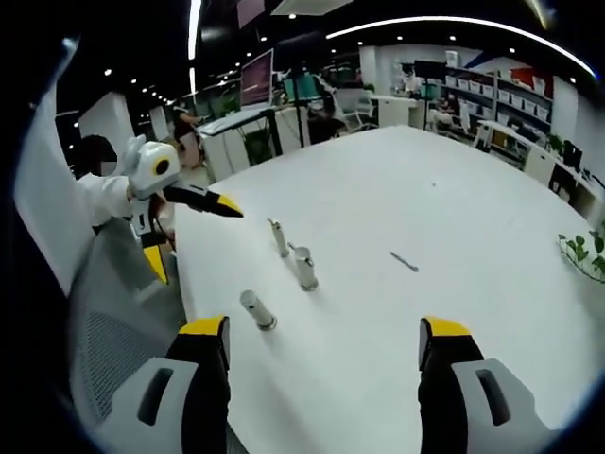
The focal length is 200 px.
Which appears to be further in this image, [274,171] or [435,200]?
[274,171]

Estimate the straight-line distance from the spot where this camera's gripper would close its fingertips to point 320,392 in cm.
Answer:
11.0

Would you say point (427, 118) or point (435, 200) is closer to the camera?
point (435, 200)

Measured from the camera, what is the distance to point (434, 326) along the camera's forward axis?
11.9 centimetres

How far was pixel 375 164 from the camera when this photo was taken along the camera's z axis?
0.543 meters

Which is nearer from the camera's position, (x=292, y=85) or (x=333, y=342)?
(x=333, y=342)

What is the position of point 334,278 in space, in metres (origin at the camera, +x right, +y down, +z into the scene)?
(0.026, 0.066, 0.270)

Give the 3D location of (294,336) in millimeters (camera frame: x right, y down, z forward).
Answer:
(-25, 124, 212)

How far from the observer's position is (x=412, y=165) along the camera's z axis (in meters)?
0.521

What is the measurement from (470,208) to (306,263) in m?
0.390

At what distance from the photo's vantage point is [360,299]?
24.0 cm

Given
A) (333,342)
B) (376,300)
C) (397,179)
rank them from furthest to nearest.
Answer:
(397,179)
(376,300)
(333,342)

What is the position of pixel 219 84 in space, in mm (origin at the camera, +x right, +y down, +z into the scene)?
(-2431, -3716, 3624)

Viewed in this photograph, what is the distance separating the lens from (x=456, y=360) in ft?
0.248

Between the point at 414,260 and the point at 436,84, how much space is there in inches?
208.55

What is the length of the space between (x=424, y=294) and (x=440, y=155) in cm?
59.2

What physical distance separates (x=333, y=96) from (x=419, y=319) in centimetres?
254.1

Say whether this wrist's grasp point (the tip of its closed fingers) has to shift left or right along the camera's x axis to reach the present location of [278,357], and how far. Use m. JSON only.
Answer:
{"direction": "left", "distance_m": 0.046}

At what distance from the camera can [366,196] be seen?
418mm

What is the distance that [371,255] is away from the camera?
0.960ft

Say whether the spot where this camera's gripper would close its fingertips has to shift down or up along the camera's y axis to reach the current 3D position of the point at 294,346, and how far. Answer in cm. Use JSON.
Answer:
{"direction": "down", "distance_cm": 7.1}

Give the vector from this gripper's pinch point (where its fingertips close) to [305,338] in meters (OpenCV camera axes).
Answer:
(-0.015, 0.063, 0.084)

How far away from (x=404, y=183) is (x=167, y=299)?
56.4 centimetres

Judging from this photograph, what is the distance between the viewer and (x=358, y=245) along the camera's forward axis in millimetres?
312

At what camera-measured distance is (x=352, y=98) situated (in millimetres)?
2284

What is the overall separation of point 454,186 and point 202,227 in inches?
24.65

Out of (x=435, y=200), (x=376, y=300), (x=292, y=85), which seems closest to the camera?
(x=376, y=300)
